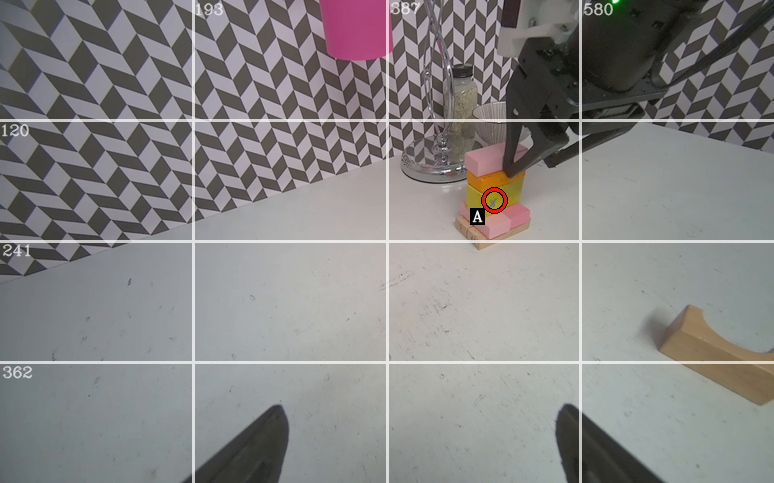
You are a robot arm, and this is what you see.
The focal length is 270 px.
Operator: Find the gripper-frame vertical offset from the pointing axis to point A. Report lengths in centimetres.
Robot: 1.2 centimeters up in the tool frame.
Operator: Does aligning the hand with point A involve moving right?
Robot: yes
